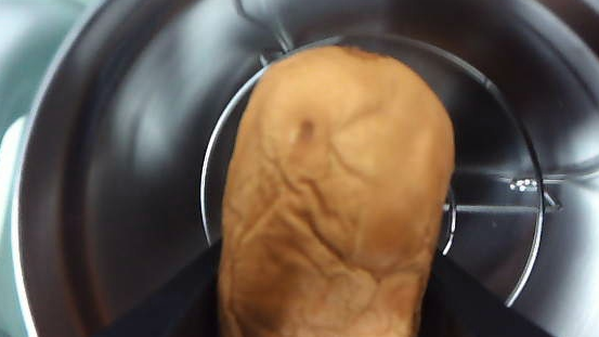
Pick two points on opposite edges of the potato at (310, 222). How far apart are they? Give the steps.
Actual span ≈ 4.2 cm
Endpoints: (222, 217), (439, 230)
Span in the image = √((439 − 222)² + (230 − 217)²) = 217 px
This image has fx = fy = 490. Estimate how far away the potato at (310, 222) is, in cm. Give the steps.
Depth = focal length × actual span / span in the image = 490 × 4.2 / 217 = 9.5 cm
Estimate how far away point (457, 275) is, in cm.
9.6
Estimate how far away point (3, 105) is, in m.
0.15
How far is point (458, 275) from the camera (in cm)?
9.6
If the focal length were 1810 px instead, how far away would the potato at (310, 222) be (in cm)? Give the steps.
Depth = focal length × actual span / span in the image = 1810 × 4.2 / 217 = 35.0 cm
